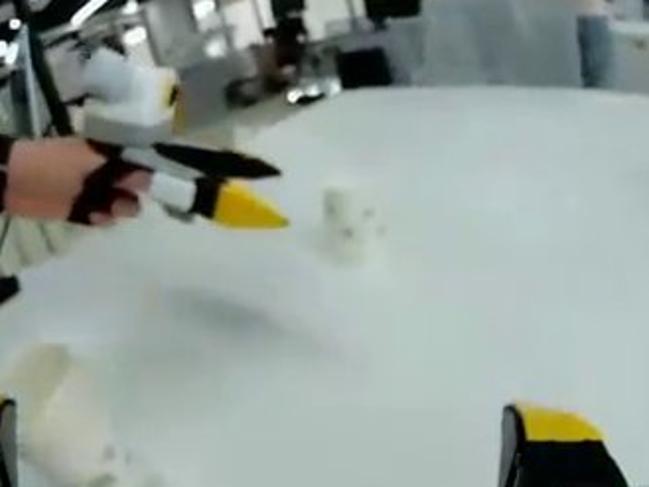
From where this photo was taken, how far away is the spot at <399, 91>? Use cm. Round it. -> approximately 110 centimetres
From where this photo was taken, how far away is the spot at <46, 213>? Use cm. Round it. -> approximately 28 centimetres
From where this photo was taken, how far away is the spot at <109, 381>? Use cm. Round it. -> approximately 33 centimetres
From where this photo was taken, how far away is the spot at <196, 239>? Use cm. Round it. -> approximately 55 centimetres
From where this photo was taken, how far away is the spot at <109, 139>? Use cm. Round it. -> approximately 28 centimetres
